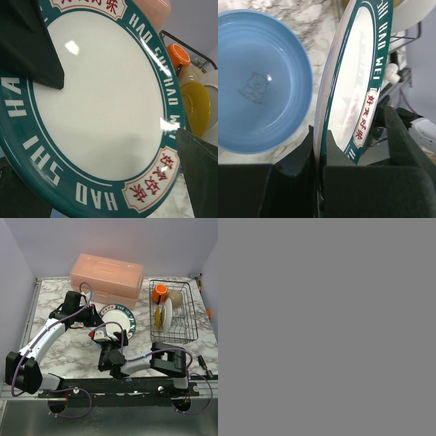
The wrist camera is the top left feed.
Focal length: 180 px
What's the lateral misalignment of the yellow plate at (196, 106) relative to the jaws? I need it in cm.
Right by 14.5 cm.
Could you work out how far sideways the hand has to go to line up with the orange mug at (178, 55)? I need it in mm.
Right by 143 mm.
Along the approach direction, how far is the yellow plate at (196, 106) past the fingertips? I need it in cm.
Roughly 15.8 cm.
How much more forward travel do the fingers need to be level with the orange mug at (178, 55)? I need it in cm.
Roughly 34.7 cm.
